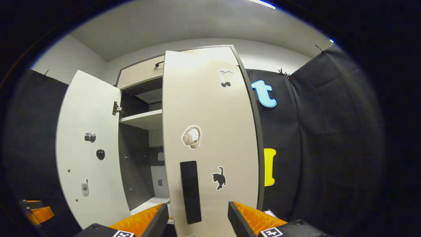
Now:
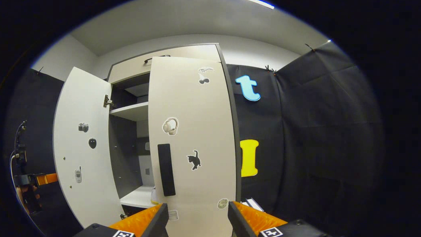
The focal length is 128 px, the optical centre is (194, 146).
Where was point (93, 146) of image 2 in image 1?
[101, 157]
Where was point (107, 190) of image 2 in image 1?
[116, 203]
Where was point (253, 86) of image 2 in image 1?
[268, 91]
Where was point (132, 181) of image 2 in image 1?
[144, 193]
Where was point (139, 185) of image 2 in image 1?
[151, 196]
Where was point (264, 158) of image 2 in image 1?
[282, 167]
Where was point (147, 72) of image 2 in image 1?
[159, 76]
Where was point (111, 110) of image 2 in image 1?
[121, 119]
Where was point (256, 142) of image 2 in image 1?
[273, 151]
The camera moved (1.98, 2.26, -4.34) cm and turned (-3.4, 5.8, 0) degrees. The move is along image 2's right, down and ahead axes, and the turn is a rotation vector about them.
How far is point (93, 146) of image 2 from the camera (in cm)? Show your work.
Match in image 1: (101, 157)
Lens distortion: too large to triangulate
Depth by eye ≈ 35.5 cm
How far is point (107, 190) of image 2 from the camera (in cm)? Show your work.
Match in image 1: (116, 203)
Lens distortion: too large to triangulate
Depth by eye ≈ 39.3 cm
